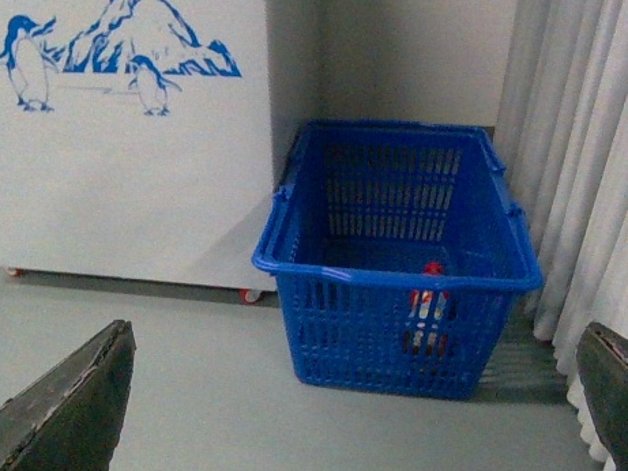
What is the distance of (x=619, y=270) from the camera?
632mm

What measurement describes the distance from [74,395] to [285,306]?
626 mm

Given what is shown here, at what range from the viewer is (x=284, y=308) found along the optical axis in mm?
705

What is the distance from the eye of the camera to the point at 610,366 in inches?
3.66

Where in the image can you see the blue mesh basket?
[395, 282]

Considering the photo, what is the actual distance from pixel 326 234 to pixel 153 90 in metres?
0.451

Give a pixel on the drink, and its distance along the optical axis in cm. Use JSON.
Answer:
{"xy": [427, 312], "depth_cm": 69.3}

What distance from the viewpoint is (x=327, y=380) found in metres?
0.797

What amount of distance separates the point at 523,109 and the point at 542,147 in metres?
0.142

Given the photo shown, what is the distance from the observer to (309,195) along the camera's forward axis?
2.890 ft

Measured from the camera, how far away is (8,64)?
2.333 feet

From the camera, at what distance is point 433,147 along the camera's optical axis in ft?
3.099

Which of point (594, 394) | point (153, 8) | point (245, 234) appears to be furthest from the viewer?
point (245, 234)

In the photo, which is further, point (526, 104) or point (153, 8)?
point (526, 104)

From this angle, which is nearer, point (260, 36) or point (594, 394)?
point (594, 394)

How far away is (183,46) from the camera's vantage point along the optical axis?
0.669 meters

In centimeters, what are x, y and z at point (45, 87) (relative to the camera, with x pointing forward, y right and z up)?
(72.5, -36.6, 20.2)

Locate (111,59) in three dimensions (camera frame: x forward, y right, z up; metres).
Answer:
(0.688, -0.262, 0.228)

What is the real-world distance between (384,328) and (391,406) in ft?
0.461
